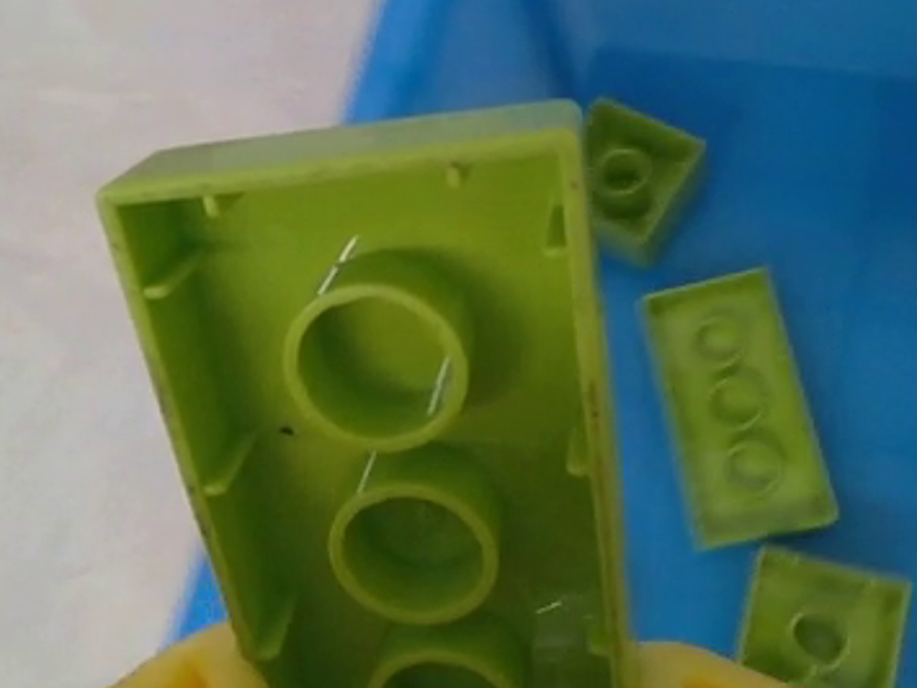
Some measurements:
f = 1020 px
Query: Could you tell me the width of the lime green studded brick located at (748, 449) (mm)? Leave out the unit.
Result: 31
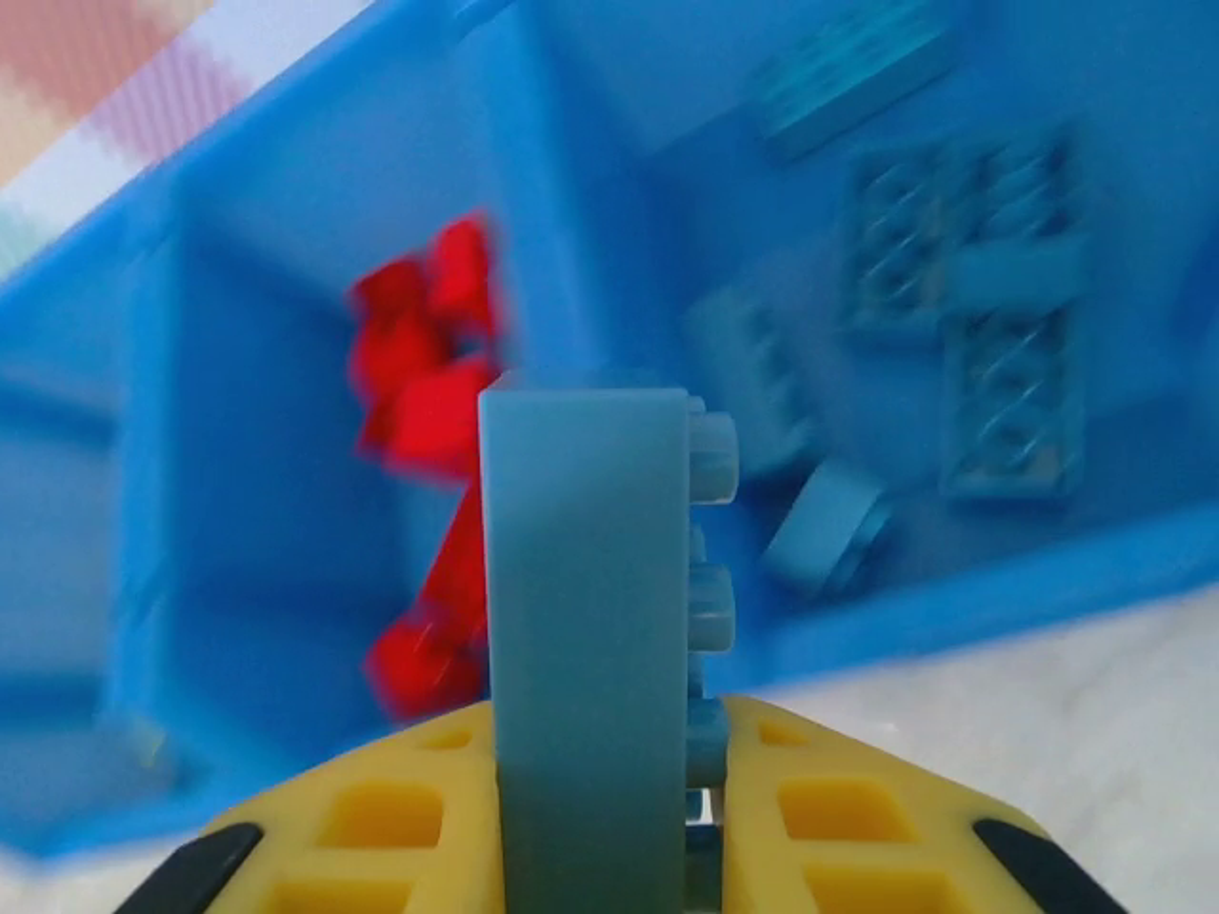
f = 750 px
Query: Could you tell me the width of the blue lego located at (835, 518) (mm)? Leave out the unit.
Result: 25
